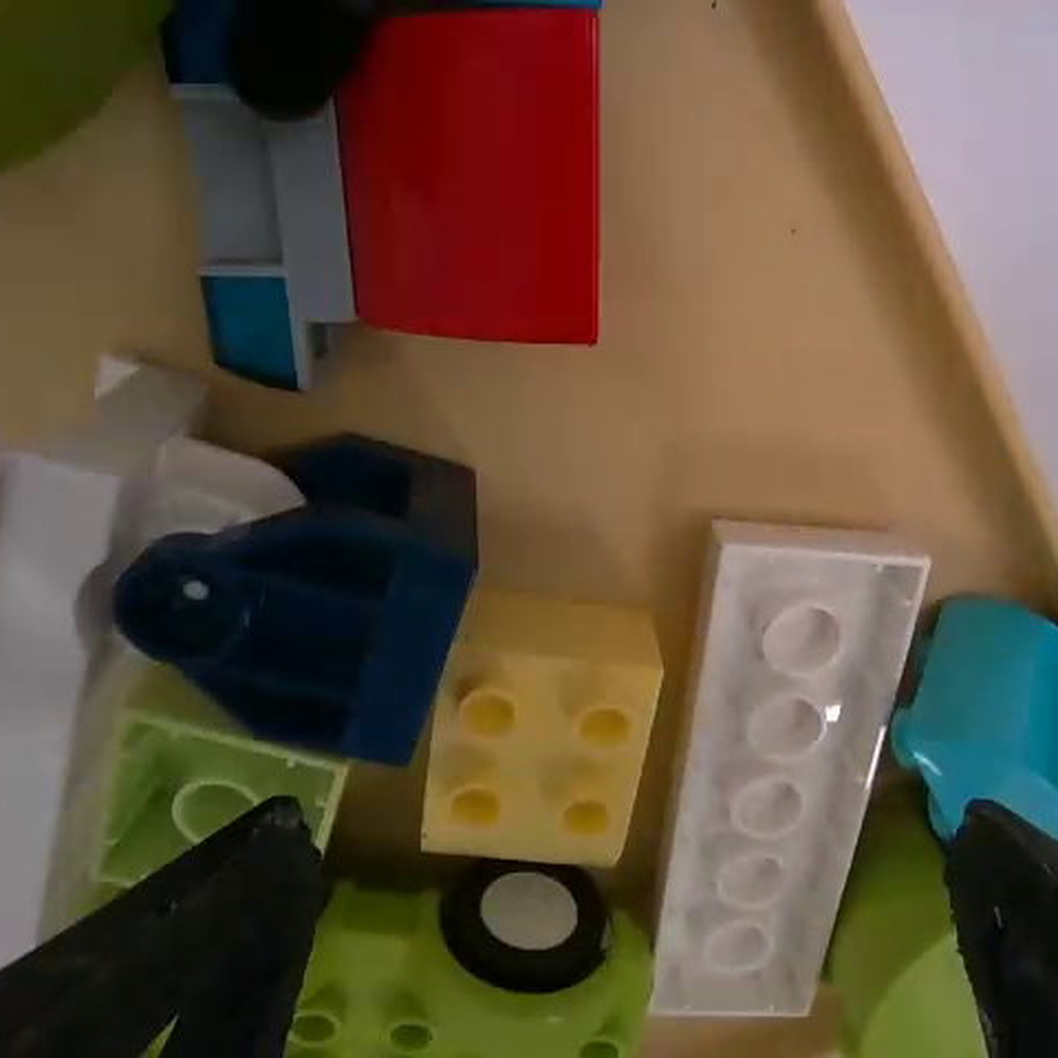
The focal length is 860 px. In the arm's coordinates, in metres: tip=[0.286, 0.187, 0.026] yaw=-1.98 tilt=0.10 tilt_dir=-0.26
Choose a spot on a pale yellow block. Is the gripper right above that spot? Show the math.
Pale yellow block: pixel (541, 728)
Spot straight below the gripper: (631, 686)
Offset right in the picture ≈ -0.013 m
Offset up in the picture ≈ -0.007 m
Picture right, in the arm's axes = (cos(yaw), sin(yaw)) = (cos(-1.98), sin(-1.98)) = (-0.398, -0.917)
Picture up, in the arm's axes = (-sin(yaw), cos(yaw)) = (0.917, -0.398)
Move = offset right × picture right + offset up × picture up = -0.013 × (-0.398, -0.917) + (-0.007) × (0.917, -0.398) = (-0.001, 0.015) m
New position = tip + move = (0.286, 0.187) + (-0.001, 0.015) = (0.285, 0.202) m
Length of the move = √((-0.001)² + 0.015²) = 0.015 m
Lined up (within 0.02 m)? 0.015 < 0.02, so yes
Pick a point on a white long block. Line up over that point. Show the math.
White long block: pixel (783, 761)
Spot straight below the gripper: (631, 686)
Offset right in the picture ≈ 0.025 m
Offset up in the picture ≈ -0.021 m
Picture right, in the arm's axes = (cos(yaw), sin(yaw)) = (cos(-1.98), sin(-1.98)) = (-0.398, -0.917)
Picture up, in the arm's axes = (-sin(yaw), cos(yaw)) = (0.917, -0.398)
Move = offset right × picture right + offset up × picture up = 0.025 × (-0.398, -0.917) + (-0.021) × (0.917, -0.398) = (-0.029, -0.015) m
New position = tip + move = (0.286, 0.187) + (-0.029, -0.015) = (0.257, 0.172) m
Length of the move = √((-0.029)² + (-0.015)²) = 0.033 m
Lined up to begin with (within 0.02 m)? 0.033 ≥ 0.02, so no
